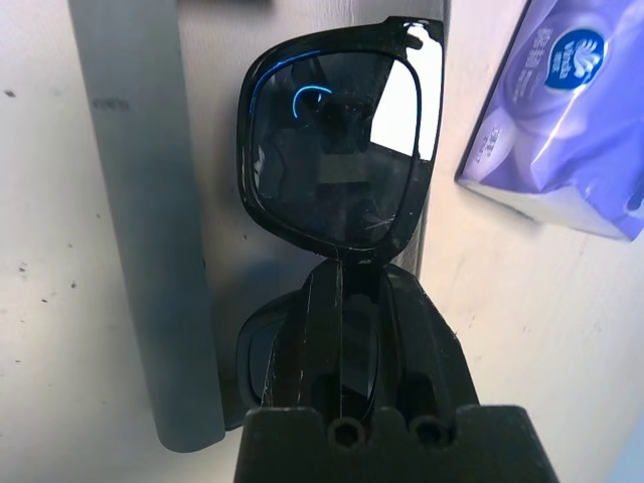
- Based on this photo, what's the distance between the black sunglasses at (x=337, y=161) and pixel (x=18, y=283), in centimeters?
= 9.7
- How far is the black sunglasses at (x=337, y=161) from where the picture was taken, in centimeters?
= 10.7
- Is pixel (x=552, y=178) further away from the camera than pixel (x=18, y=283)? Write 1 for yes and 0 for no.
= 1
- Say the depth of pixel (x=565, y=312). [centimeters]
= 36.5
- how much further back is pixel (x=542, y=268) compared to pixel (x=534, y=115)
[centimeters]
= 13.1
